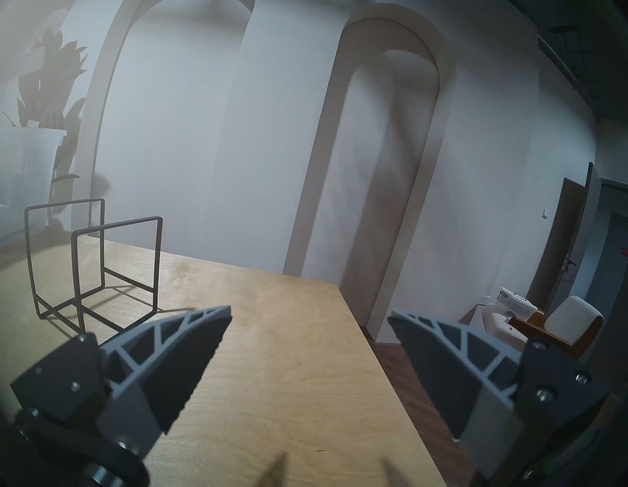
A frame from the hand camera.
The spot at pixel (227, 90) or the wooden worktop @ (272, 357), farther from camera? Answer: spot at pixel (227, 90)
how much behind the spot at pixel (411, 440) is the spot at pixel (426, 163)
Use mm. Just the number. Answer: 1321
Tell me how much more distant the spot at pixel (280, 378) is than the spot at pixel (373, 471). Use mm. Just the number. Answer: 89
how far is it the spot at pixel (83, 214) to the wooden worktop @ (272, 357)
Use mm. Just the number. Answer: 1676
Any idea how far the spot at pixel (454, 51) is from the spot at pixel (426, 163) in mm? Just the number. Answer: 756
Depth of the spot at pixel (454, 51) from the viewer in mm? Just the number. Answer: 1262
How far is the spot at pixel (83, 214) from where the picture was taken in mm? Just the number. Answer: 1244
